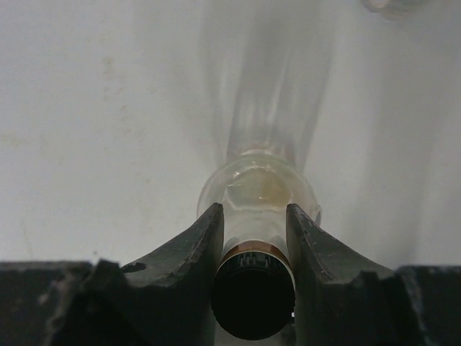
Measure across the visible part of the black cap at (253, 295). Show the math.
Actual span ≈ 2.7 cm
Opposite edges: (213, 292), (294, 299)
Span in pixels = √((294 − 213)² + (299 − 292)²) = 81 px
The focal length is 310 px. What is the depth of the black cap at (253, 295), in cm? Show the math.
Depth = focal length × actual span ÷ span in pixels = 310 × 2.7 ÷ 81 = 10.3 cm
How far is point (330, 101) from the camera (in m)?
0.35
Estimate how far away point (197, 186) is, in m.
0.36
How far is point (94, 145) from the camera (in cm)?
35.2
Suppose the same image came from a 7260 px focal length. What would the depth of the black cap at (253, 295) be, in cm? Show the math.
Depth = focal length × actual span ÷ span in pixels = 7260 × 2.7 ÷ 81 = 242.0 cm
